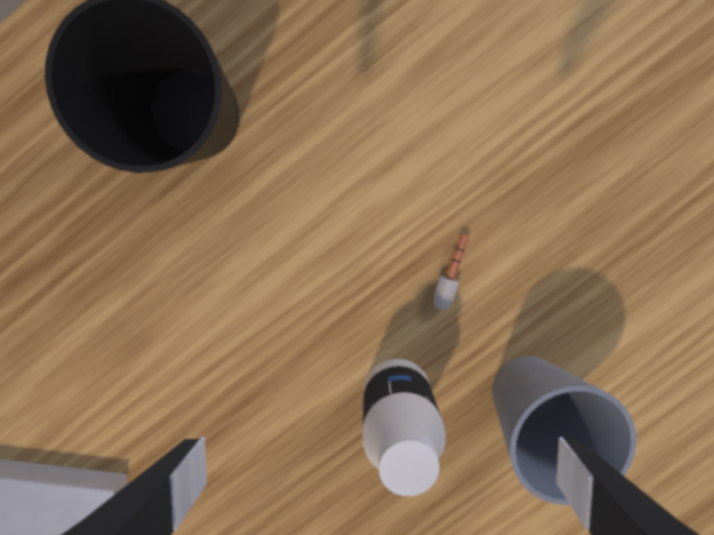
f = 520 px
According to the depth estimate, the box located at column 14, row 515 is 348mm from the camera.
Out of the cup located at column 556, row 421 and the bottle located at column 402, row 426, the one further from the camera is the cup.
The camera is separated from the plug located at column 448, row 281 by 331mm.
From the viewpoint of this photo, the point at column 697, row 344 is 347mm away.
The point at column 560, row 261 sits 341mm from the camera.
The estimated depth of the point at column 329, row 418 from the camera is 359mm.
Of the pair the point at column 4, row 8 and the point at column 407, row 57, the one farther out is the point at column 4, row 8.
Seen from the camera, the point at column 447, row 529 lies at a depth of 369mm.
